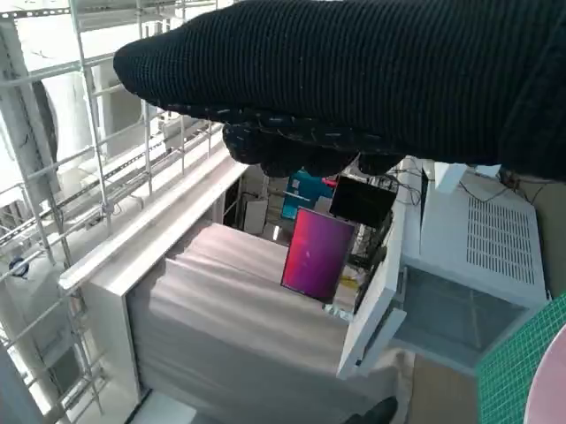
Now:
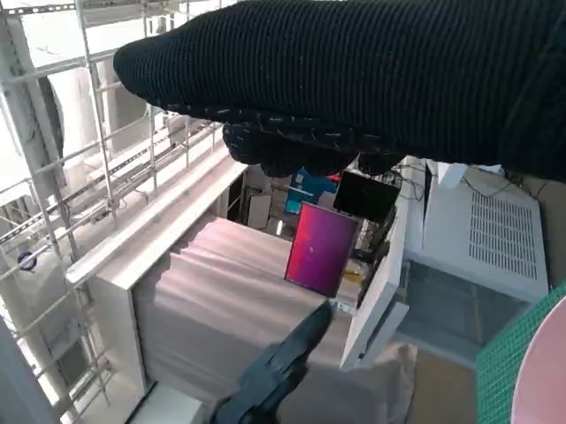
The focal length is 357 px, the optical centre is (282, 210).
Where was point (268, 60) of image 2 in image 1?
moved
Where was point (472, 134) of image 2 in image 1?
on the gripper
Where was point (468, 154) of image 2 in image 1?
on the gripper
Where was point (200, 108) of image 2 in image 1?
on the gripper
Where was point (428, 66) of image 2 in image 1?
on the gripper
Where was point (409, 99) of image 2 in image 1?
on the gripper
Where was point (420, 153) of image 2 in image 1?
on the gripper
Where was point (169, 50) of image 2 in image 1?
on the gripper
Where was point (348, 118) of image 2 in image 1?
on the gripper
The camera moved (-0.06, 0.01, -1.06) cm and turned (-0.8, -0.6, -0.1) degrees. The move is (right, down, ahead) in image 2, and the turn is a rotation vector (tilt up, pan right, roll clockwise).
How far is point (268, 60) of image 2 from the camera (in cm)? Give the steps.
Match in image 1: it moved, so can't triangulate
Estimated depth ~ 7.2 cm
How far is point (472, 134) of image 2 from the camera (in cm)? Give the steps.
Match in image 1: it moves with the camera, so can't triangulate
Estimated depth ~ 6.5 cm
